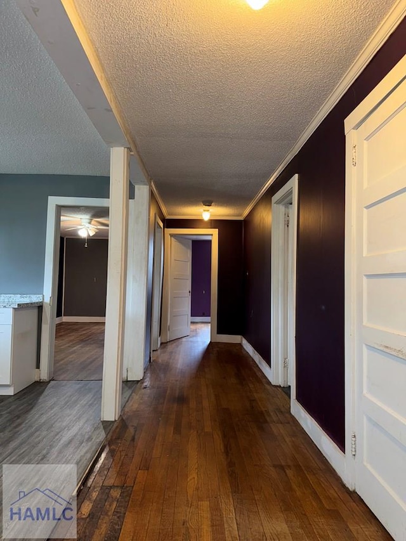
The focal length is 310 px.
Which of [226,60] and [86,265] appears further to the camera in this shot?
[86,265]

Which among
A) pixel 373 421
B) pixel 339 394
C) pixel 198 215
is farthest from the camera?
pixel 198 215

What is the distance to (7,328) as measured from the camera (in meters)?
2.94

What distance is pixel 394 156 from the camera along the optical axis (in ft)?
4.52

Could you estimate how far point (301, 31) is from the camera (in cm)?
148

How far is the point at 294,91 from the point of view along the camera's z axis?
1.94 meters

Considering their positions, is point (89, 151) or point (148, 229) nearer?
point (89, 151)

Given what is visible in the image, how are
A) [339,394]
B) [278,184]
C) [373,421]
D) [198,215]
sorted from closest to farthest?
[373,421] < [339,394] < [278,184] < [198,215]

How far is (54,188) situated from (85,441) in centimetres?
271

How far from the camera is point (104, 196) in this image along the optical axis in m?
3.58

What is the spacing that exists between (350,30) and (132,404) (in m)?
2.93

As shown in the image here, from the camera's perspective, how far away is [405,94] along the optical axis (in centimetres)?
128

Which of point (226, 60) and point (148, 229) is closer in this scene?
point (226, 60)

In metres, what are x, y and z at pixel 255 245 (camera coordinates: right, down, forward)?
(0.77, -0.37, 4.51)

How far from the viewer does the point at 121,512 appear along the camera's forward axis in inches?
56.9

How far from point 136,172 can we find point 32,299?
5.81ft

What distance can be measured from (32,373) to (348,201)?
11.1 feet

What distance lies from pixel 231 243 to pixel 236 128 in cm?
341

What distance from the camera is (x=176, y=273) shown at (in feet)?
19.1

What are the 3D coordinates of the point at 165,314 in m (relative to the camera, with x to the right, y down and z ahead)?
(-0.66, 0.79, 5.56)

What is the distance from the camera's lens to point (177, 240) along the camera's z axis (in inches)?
231

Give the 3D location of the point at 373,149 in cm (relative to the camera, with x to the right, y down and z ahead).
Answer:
(84, -59, 154)

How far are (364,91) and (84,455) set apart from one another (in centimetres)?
261
